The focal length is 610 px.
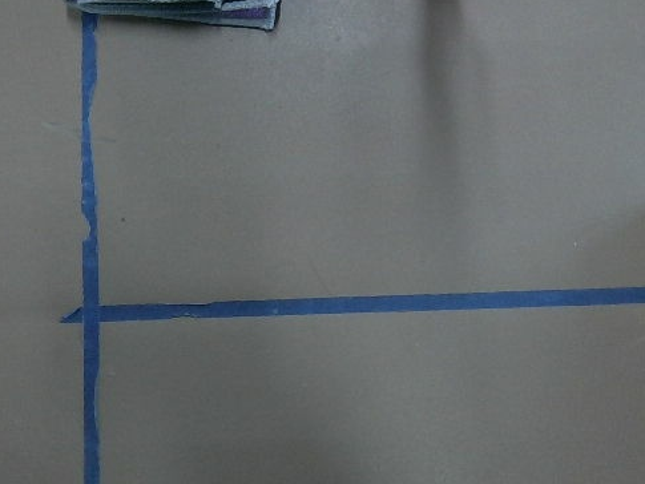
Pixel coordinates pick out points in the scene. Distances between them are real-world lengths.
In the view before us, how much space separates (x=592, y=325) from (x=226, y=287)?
0.223 m

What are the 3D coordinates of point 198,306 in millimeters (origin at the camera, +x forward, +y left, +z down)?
(377, 76, 40)

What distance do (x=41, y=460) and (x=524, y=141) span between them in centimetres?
35.4

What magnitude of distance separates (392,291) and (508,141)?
0.383ft

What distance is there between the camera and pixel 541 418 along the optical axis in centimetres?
37.6

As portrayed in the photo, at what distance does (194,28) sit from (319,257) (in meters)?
0.163

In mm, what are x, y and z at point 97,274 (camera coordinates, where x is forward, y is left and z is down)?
(377, 139, 20)

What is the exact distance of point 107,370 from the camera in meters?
0.376

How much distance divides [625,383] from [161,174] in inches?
12.19

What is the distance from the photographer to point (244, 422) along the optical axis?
1.231 feet

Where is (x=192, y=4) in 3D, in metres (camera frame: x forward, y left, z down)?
(0.373, 0.080, -0.146)

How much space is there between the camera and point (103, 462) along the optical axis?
0.374 m

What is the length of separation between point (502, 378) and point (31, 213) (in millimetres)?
306

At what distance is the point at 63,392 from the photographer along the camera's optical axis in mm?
375

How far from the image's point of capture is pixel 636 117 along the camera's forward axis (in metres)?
0.380

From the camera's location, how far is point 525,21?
38.2 cm

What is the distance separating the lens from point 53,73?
0.380 meters

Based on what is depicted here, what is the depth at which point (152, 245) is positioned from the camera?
378 mm
